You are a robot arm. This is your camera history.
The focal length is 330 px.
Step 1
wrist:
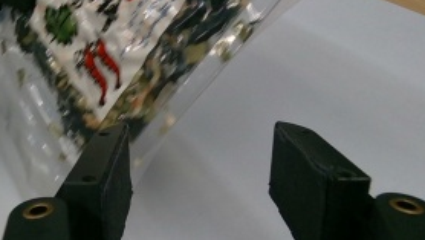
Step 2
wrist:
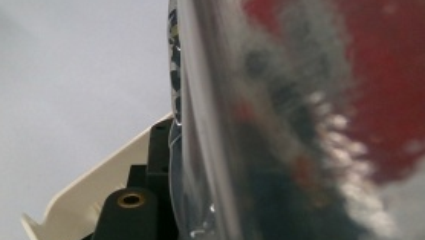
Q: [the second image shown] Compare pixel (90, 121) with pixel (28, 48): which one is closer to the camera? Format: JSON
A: {"result": "pixel (90, 121)"}
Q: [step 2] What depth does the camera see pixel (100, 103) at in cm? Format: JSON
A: {"result_cm": 32.9}
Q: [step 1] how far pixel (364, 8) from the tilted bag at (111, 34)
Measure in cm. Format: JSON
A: {"result_cm": 31.6}
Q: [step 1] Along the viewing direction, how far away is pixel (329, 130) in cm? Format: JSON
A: {"result_cm": 28.4}
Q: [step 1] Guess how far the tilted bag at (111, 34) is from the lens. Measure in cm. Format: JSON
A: {"result_cm": 18.1}
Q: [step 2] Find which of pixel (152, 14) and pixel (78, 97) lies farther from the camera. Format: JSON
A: {"result": "pixel (152, 14)"}
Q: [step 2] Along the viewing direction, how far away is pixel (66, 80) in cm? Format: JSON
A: {"result_cm": 34.2}
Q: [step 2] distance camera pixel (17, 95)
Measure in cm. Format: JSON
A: {"result_cm": 32.4}
